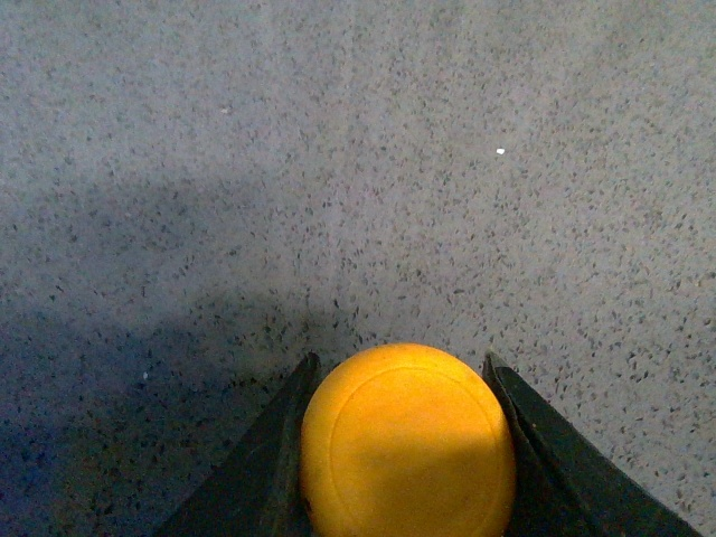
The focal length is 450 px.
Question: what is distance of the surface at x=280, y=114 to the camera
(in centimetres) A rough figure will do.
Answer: approx. 20 centimetres

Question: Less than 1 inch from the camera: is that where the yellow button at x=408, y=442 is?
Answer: no

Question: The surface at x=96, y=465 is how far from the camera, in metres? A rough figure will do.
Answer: approx. 0.13 metres

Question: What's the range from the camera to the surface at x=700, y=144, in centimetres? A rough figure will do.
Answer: approx. 22 centimetres

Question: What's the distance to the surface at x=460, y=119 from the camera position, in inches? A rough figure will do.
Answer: approx. 8 inches

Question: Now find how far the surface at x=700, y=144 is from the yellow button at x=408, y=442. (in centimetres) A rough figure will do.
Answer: approx. 23 centimetres

